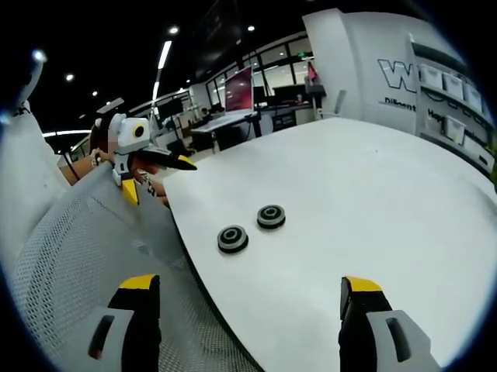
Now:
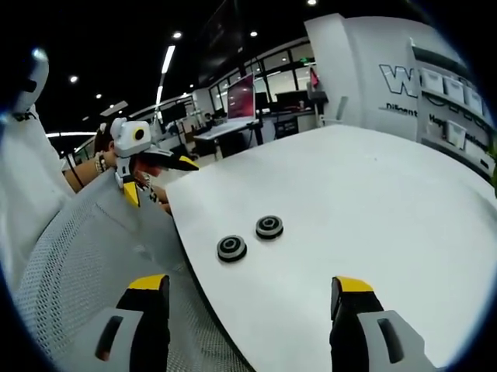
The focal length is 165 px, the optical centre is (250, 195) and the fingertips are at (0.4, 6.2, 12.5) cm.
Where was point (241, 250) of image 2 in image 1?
[242, 241]
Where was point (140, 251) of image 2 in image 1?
[137, 246]
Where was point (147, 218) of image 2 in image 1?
[146, 214]
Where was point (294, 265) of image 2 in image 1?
[298, 256]
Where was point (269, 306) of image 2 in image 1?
[274, 299]
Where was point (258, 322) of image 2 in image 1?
[262, 316]
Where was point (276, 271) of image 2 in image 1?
[279, 262]
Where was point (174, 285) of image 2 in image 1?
[173, 281]
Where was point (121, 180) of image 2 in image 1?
[119, 177]
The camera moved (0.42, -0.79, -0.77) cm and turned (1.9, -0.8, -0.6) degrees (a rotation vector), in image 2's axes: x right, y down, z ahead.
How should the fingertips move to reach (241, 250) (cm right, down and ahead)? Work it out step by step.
Match in image 1: (242, 241)
Lens distortion: small
With the camera's turn undone = (242, 241) rotated by (-1.9, 0.8, 0.6) degrees = (244, 247)
Shift in x = 244 - 241 = 3 px, too small to triangulate
Estimated depth ~ 22.1 cm
Right of the camera ~ -1.3 cm
Down from the camera ~ 7.7 cm
Offset = (right, down, depth) - fingertips = (-1.3, 7.7, 22.1) - (0.4, 6.2, 12.5) = (-1.7, 1.5, 9.6) cm
Would closing now pinch that exact spot? no
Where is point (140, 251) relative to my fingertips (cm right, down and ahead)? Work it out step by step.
Match in image 1: (137, 246)
Lens distortion: too large to triangulate
Estimated depth ~ 19.5 cm
Right of the camera ~ -16.5 cm
Down from the camera ~ 8.4 cm
Offset = (right, down, depth) - fingertips = (-16.5, 8.4, 19.5) - (0.4, 6.2, 12.5) = (-16.9, 2.2, 7.0) cm
Would closing now pinch that exact spot? no
